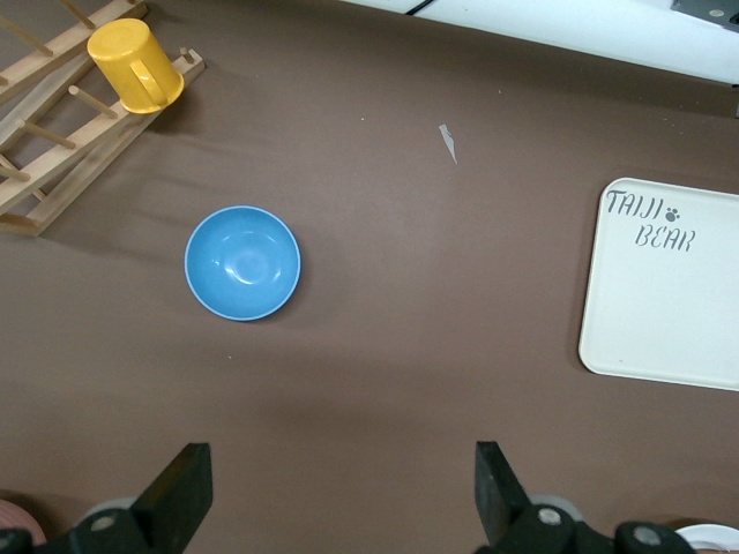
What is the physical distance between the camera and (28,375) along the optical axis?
56.8 centimetres

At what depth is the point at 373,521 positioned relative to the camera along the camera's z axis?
595 mm

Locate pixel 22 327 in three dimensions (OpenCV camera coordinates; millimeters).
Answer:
(-449, 57, 567)

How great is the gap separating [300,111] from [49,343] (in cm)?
44.0

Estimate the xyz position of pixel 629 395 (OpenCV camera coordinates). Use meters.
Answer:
(0.352, 0.155, 0.609)

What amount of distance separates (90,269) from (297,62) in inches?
14.83

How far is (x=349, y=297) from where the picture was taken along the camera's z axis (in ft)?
1.927

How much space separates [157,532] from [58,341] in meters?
0.574

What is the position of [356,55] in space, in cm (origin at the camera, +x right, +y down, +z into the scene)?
(-2.2, -29.6, 58.1)

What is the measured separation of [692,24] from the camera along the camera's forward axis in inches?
23.78

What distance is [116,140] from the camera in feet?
1.812

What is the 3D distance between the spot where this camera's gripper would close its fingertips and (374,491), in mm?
481

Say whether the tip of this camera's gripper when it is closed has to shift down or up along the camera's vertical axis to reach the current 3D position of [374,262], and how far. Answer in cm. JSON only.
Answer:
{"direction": "up", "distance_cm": 8.8}

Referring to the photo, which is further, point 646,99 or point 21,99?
point 646,99

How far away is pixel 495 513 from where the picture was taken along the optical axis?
4.82 inches

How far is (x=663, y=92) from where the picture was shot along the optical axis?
60.3cm

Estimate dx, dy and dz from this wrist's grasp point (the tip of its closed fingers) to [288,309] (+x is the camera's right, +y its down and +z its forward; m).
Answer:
(-0.101, -0.026, 0.419)

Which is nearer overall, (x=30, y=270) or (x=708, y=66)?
(x=30, y=270)

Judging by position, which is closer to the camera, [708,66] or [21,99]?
[21,99]

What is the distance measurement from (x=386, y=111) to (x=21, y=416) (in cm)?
61.3

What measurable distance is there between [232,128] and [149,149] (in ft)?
0.359

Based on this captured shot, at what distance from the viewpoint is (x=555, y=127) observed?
59.6 cm

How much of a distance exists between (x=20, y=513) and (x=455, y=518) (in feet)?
1.796

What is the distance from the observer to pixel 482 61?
589 millimetres

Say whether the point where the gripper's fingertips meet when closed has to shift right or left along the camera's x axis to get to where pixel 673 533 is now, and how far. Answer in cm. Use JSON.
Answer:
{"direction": "right", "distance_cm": 7.4}
